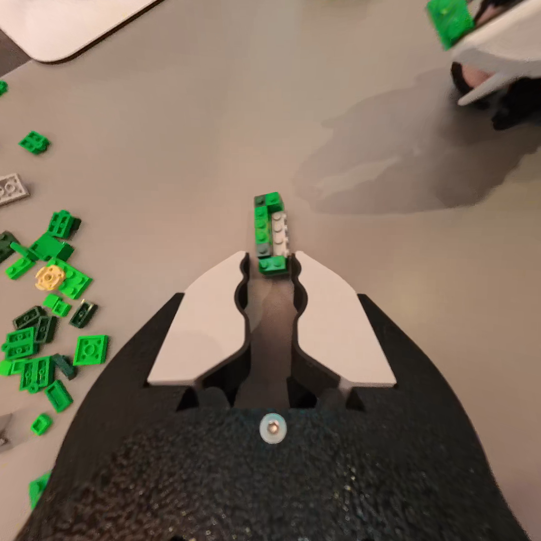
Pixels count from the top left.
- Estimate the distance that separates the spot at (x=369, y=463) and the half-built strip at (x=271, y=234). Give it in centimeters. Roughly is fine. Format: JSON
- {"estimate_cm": 12}
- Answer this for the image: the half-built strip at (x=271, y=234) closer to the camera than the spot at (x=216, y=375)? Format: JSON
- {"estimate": false}
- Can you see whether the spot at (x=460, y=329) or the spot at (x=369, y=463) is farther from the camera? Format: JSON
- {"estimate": "spot at (x=460, y=329)"}
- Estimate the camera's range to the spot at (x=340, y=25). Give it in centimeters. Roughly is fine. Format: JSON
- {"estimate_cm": 21}
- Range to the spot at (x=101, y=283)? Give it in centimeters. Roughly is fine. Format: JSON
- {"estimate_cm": 15}
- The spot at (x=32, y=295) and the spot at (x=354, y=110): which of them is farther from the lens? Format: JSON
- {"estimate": "spot at (x=354, y=110)"}
